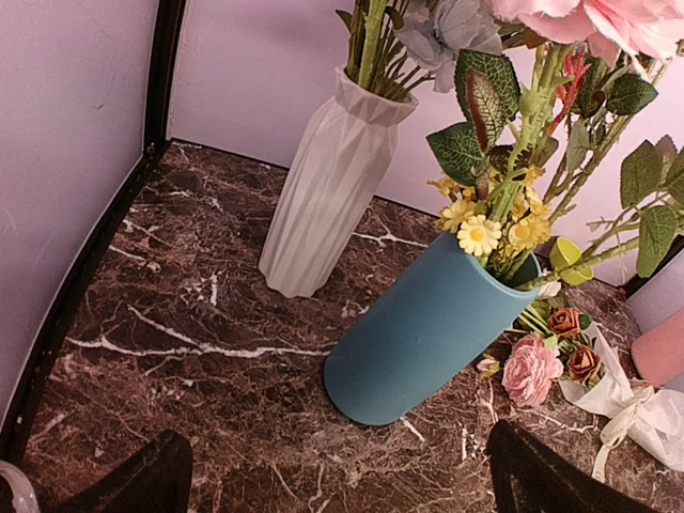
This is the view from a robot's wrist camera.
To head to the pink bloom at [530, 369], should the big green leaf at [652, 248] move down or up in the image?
Down
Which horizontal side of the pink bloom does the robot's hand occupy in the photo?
Left
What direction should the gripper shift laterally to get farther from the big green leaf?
Left
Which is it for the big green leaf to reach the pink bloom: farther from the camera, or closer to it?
Farther
